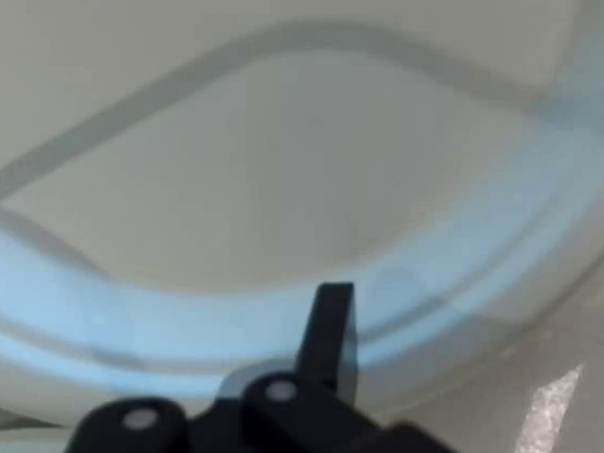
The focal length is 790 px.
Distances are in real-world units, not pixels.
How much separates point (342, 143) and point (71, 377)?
0.074 m

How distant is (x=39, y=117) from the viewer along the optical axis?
0.184 metres

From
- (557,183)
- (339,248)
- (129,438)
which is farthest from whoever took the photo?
(339,248)

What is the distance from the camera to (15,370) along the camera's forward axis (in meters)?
0.171

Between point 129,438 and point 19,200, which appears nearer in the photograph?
point 129,438

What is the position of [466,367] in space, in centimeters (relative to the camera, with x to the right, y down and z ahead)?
(3.4, 2.9, 16.0)

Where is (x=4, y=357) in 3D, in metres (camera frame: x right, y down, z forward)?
(-0.059, 0.026, 0.171)

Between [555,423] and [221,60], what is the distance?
11.1 cm

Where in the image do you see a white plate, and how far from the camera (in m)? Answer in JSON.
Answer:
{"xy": [269, 170], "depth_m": 0.178}

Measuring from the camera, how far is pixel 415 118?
170 mm

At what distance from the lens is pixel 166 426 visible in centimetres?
11.0

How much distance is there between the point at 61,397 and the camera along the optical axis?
6.78 inches

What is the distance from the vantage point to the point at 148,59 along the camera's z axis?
0.179m

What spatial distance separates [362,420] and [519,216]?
0.228 ft

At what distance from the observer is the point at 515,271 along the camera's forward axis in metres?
0.154

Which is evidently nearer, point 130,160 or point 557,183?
point 557,183

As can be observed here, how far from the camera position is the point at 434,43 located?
16.7 cm

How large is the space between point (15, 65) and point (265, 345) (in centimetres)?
8.2
